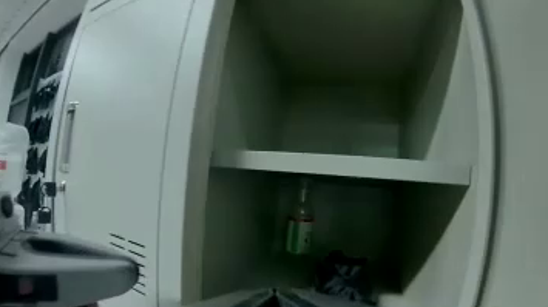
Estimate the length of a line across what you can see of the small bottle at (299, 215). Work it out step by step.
Physical size ~ 13.7 cm
Edge pixels: (299, 193), (299, 253)
Size in pixels = 253 - 193 = 60 px
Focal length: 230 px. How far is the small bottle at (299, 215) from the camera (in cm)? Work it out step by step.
Distance = focal length * physical size / size in pixels = 230 * 13.7 / 60 = 52.5 cm
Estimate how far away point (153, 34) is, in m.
0.229
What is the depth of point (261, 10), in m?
0.282
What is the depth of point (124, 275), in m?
0.143
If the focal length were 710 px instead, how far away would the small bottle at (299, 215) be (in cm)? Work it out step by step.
Distance = focal length * physical size / size in pixels = 710 * 13.7 / 60 = 162.1 cm
